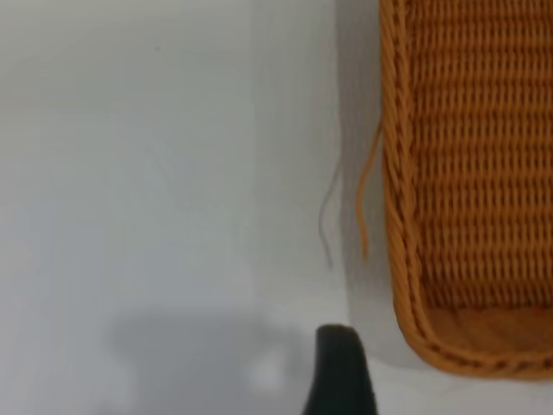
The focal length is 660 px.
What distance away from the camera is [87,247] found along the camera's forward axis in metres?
0.44

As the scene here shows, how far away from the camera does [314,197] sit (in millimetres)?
455

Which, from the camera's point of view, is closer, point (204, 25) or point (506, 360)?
point (506, 360)

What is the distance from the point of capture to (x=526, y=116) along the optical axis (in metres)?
0.47

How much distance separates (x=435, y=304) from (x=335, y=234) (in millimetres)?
79

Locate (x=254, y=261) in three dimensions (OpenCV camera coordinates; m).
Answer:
(-0.015, 0.036, 0.443)

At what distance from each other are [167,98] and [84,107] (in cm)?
5.8

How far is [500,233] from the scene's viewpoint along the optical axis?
1.469 feet

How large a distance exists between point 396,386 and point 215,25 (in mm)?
277

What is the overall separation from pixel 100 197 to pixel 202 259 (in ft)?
0.27

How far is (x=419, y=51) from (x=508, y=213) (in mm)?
129

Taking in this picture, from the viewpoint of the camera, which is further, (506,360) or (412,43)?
(412,43)

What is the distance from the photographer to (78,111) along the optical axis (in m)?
0.46

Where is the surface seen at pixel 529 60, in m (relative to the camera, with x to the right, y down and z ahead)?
(0.177, -0.103, 0.477)

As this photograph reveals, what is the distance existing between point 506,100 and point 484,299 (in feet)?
0.46

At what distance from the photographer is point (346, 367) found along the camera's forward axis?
0.11 meters

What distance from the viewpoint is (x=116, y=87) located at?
0.46 m

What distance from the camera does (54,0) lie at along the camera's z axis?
0.47 metres

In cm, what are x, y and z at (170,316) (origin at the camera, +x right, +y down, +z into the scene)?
(-6.9, 7.1, 43.2)

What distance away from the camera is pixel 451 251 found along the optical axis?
1.467ft
